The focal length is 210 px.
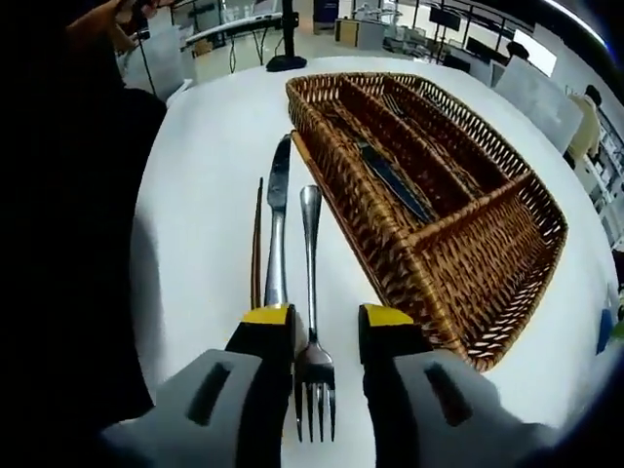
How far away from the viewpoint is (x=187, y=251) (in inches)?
6.09

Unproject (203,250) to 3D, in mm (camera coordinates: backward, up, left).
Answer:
(-156, -29, 104)

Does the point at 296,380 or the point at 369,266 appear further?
the point at 369,266

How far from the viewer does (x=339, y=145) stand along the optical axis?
152 millimetres

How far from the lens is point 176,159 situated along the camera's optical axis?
224mm

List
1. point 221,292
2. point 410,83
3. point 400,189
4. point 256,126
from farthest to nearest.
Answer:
point 410,83
point 256,126
point 400,189
point 221,292

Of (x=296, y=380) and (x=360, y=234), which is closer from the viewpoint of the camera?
(x=296, y=380)

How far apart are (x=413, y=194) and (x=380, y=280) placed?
9.1 centimetres

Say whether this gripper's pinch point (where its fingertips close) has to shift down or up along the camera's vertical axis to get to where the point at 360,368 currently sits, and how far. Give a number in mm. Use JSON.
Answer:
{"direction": "down", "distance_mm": 48}

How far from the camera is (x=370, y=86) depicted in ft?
0.912

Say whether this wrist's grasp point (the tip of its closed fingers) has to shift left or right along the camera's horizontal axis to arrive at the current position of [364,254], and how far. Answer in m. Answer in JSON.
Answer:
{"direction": "right", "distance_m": 0.020}

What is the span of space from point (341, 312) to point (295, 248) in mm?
61

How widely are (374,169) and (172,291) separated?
223mm

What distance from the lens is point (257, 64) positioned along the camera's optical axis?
2547 mm

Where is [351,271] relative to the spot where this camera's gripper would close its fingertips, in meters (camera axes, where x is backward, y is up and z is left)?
(-0.024, 0.014, -0.010)

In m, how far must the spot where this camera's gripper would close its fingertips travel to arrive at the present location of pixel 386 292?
0.035

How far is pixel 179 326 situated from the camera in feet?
0.388

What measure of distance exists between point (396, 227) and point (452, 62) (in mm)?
4723

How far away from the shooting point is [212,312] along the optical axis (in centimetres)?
12.8

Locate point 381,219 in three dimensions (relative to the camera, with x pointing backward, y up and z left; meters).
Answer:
(-0.122, -0.002, -0.036)

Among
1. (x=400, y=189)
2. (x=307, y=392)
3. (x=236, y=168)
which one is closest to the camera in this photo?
(x=307, y=392)

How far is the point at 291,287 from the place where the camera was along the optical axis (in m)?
0.144

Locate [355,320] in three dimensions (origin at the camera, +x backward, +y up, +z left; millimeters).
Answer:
(-131, -73, -23)

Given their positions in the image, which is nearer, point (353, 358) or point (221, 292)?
point (353, 358)

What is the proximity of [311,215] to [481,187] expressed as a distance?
7.80 inches

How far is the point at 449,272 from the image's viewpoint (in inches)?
5.62

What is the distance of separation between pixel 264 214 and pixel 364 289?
0.104m
